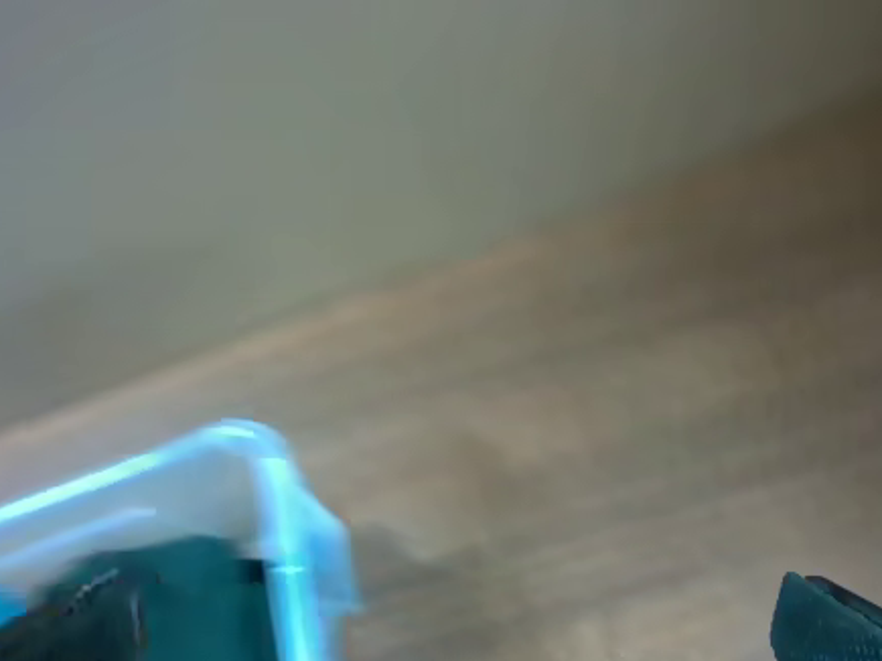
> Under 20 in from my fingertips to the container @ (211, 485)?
Yes.
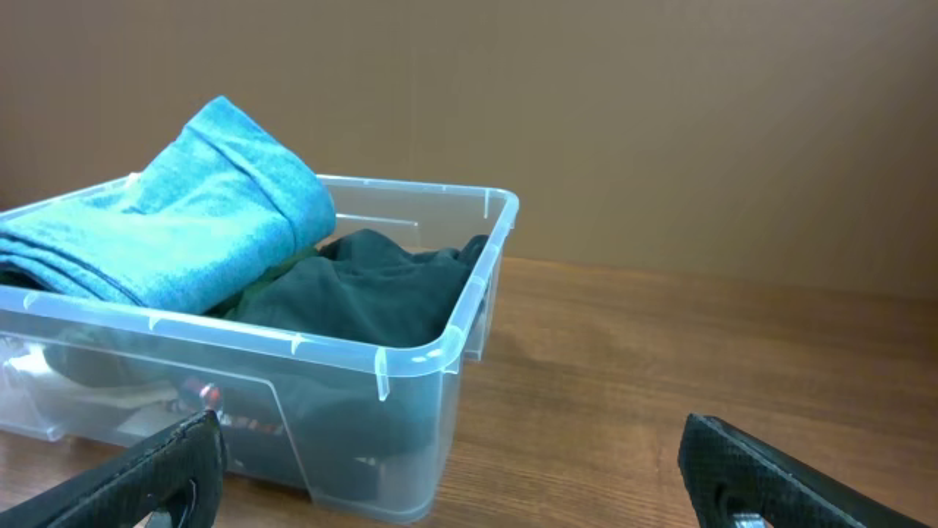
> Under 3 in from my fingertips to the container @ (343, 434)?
No.
